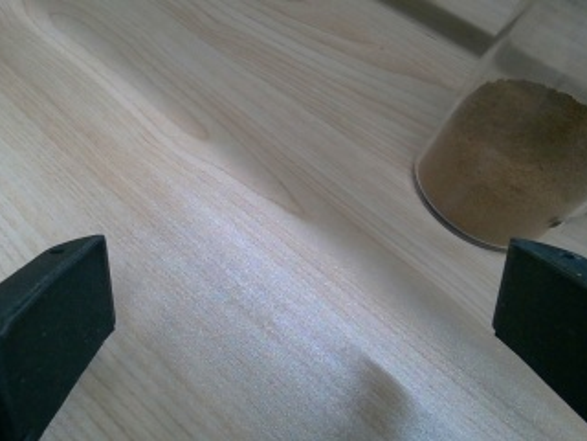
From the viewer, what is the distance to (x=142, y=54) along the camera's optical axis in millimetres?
174

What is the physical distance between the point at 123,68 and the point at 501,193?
0.508 ft

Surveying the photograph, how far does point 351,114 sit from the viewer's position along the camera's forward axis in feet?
0.60

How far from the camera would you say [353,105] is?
0.19 metres

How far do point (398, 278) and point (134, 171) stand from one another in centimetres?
9.7

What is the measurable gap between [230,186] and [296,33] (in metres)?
0.12

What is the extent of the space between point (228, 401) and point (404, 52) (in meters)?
0.21

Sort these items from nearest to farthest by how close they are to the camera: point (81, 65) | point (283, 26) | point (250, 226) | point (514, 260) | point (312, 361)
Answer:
point (514, 260), point (312, 361), point (250, 226), point (81, 65), point (283, 26)

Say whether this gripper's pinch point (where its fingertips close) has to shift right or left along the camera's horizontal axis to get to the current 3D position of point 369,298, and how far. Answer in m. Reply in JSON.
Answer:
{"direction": "right", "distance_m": 0.023}

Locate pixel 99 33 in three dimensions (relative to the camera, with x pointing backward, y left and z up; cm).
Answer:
(-17.6, 8.9, 8.5)

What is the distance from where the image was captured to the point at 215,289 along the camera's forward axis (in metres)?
0.12

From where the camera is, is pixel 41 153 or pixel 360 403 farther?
pixel 41 153

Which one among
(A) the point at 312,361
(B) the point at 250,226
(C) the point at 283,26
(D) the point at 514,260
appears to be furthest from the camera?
(C) the point at 283,26

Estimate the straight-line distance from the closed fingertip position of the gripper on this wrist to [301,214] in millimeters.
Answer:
30

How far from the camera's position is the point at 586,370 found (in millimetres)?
72

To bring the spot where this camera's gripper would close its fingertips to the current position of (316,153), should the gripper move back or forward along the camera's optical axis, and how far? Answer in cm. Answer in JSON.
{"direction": "forward", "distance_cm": 5.0}

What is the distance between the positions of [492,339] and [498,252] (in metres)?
0.04

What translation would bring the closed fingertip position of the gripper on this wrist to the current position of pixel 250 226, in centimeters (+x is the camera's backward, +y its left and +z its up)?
(-2.0, 1.6, 0.4)

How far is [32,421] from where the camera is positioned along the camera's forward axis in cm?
5.6

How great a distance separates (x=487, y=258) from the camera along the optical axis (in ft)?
0.50

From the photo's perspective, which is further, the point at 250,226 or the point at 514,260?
the point at 250,226

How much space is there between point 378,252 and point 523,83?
6.6 centimetres

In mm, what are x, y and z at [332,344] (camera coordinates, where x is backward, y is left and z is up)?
(-115, -11, -35)

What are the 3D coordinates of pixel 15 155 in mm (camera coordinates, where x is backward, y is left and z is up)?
(-126, 92, 22)

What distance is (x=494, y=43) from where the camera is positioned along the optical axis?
0.431ft

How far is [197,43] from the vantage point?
0.621ft

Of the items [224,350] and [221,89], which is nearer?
[224,350]
